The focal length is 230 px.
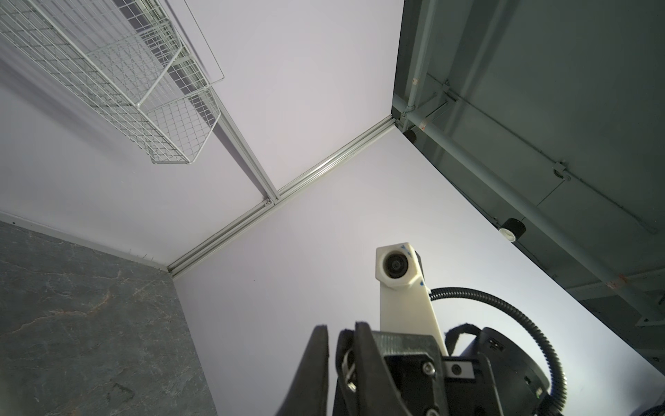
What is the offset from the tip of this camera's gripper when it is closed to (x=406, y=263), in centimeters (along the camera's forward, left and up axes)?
(10.0, -5.9, 0.5)

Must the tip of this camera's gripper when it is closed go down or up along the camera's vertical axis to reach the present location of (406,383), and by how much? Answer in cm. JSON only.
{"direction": "down", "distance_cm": 4.4}

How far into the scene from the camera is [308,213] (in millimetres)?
837

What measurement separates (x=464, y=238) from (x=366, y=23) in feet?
2.154

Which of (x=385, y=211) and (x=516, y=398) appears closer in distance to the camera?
(x=516, y=398)

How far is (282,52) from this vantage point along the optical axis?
51.2 cm

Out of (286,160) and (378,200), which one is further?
(378,200)

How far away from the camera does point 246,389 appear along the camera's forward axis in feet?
2.020

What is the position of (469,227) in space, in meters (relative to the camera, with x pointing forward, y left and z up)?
(0.777, -0.442, -0.072)

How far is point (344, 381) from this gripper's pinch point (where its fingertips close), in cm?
1.9

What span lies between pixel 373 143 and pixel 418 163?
0.191m

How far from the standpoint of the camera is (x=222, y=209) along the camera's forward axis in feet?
2.437

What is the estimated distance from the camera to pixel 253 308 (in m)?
0.707

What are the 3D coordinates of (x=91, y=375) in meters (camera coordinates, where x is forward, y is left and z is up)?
(0.369, 0.388, -0.252)

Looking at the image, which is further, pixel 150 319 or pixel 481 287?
pixel 481 287

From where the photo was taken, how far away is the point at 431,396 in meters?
0.126

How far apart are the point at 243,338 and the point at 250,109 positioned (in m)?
0.586

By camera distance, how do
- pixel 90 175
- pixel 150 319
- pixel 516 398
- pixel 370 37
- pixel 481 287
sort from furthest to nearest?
pixel 481 287, pixel 370 37, pixel 150 319, pixel 90 175, pixel 516 398

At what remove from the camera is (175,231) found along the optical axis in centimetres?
68.1

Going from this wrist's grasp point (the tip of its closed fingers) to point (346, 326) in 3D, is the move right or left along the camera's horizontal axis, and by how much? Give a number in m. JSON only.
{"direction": "right", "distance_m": 0.030}

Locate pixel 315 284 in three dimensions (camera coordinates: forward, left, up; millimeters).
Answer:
(729, 67, -233)

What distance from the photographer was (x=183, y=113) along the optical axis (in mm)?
459

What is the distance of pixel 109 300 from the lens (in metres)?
0.475

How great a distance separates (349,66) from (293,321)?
70.6 cm

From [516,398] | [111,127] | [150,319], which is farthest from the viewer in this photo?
[150,319]

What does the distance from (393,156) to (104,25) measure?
2.659ft

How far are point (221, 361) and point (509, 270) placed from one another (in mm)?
875
